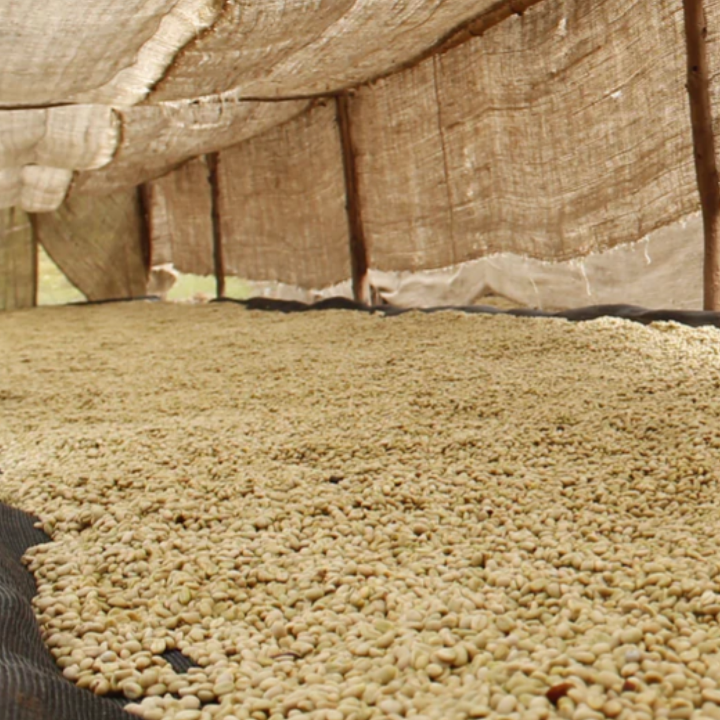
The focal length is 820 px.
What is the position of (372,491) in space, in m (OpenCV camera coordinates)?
(0.03, 0.30, 1.86)

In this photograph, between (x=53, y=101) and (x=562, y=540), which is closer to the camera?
(x=562, y=540)

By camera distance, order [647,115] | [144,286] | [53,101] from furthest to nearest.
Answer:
[144,286], [53,101], [647,115]

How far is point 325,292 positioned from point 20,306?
168 inches

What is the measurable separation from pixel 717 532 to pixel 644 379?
112cm

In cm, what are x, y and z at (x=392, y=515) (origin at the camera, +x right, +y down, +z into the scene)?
(7, 33, 173)

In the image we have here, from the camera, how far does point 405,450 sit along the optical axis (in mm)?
2148

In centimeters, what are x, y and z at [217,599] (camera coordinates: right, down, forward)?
(-25, 43, 145)

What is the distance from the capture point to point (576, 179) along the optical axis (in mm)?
3933

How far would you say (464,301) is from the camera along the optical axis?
16.4ft

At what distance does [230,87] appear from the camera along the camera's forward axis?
4.42 meters

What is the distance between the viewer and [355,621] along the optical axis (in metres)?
1.33

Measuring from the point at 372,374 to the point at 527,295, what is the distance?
181 centimetres

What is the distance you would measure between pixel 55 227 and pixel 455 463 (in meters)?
7.87

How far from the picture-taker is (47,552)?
1.68 m

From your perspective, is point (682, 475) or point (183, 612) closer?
point (183, 612)

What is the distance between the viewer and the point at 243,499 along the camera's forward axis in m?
1.87

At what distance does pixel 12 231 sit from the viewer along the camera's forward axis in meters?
8.64

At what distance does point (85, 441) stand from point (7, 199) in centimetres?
566

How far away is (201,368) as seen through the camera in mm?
3520

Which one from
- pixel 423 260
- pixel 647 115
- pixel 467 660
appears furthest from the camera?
pixel 423 260

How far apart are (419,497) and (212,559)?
484 millimetres

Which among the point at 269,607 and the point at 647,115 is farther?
the point at 647,115
